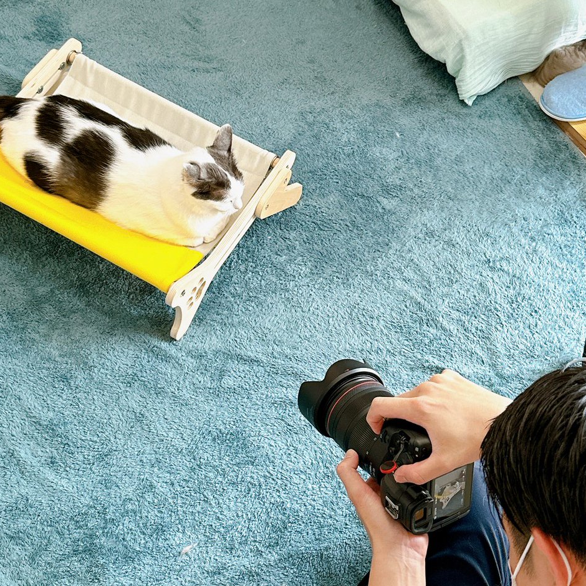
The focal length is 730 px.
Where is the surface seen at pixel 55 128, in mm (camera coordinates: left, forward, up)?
(479, 1485, 333)

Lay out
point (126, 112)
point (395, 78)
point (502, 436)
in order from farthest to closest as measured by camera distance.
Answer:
1. point (395, 78)
2. point (126, 112)
3. point (502, 436)

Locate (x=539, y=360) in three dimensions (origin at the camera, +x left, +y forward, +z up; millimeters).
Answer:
(-537, 1577, -146)

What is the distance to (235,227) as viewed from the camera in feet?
5.03

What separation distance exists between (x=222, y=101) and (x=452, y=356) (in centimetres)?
93

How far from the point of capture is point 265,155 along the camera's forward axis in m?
1.64

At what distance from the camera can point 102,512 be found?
4.28 feet

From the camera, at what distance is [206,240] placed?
153 centimetres

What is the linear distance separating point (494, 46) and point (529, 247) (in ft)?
1.91

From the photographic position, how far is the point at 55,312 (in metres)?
1.55

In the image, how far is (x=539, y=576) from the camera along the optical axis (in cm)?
67

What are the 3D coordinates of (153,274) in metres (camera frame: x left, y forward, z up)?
(0.27, 1.40, 0.04)

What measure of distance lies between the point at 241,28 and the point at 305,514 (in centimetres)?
144

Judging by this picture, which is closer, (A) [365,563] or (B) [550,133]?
(A) [365,563]

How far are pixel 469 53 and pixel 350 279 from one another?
29.2 inches

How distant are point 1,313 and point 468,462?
1065 millimetres

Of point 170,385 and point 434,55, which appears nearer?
point 170,385

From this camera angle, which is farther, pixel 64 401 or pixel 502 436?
pixel 64 401

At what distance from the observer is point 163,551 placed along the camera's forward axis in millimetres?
1272

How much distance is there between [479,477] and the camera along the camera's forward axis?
1075mm

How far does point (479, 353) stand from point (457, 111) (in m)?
0.78

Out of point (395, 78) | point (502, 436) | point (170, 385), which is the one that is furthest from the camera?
point (395, 78)

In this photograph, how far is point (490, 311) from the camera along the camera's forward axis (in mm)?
1647
